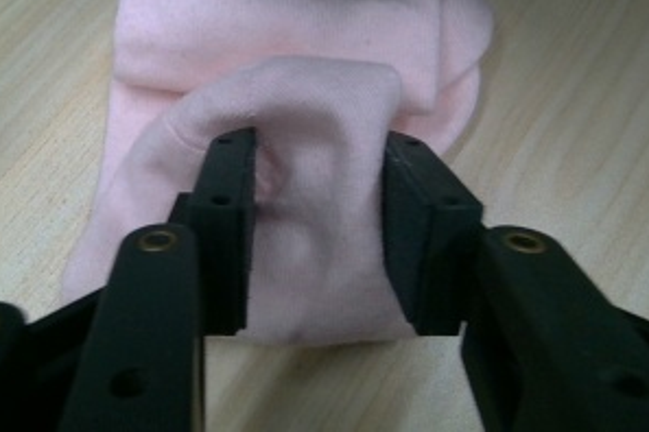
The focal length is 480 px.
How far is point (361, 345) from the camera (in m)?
0.109
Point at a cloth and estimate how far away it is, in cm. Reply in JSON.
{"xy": [372, 81], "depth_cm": 9.0}
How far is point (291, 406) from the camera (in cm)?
10.5
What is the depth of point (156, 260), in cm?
6.5
